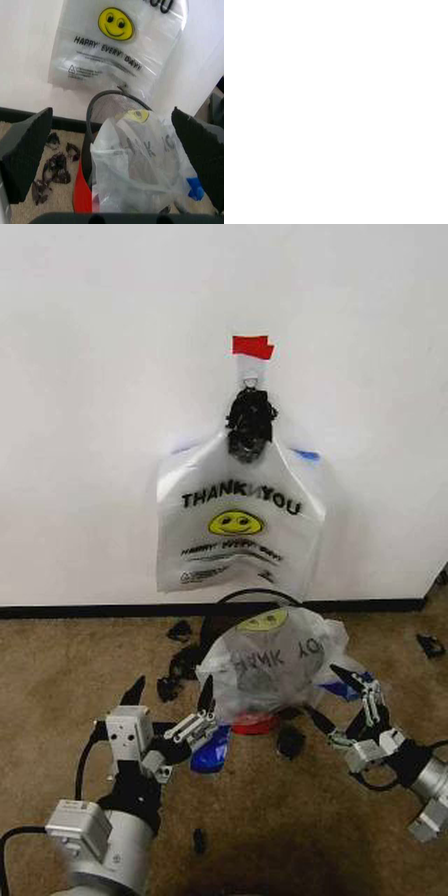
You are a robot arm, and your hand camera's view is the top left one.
1. hey which is further back, the point at 22,38 or the point at 220,117
Format: JSON
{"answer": "point at 220,117"}
2. Depth estimate for the point at 21,94, please. Report lengths in inches. Format: JSON
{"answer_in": 19}
3. The bin at 104,99 is how far from the camera? Report lengths in inches. Format: JSON
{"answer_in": 17}
4. Find the distance between the point at 38,27 and the camera. Report lengths in inches. Format: JSON
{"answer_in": 16}
